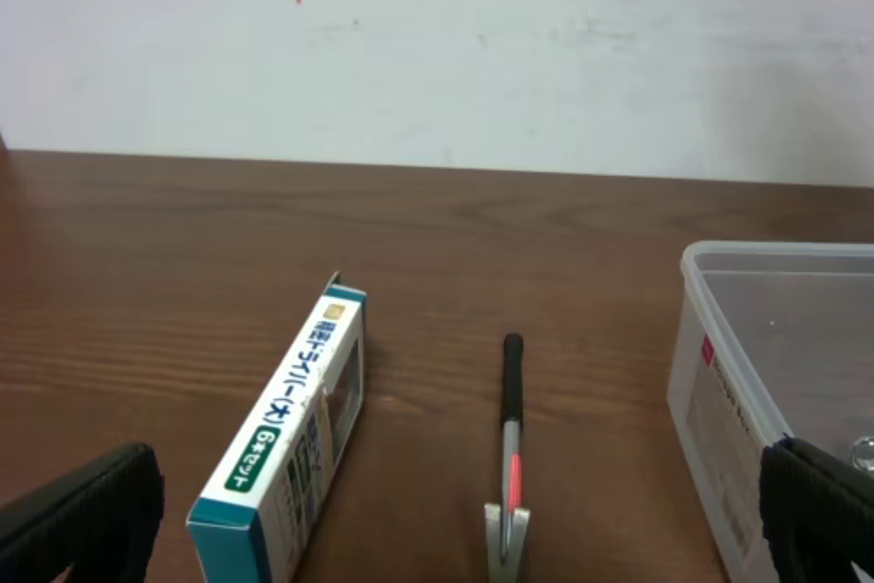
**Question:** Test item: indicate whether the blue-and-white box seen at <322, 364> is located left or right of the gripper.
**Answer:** Left.

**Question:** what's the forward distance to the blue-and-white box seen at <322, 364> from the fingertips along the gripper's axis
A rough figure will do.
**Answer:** ~0.13 m.

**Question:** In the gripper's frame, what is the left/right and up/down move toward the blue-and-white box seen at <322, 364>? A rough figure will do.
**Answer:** 0.07 m left; 0.07 m down.

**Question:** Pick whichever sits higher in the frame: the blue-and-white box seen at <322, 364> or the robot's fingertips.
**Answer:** The blue-and-white box seen at <322, 364>.

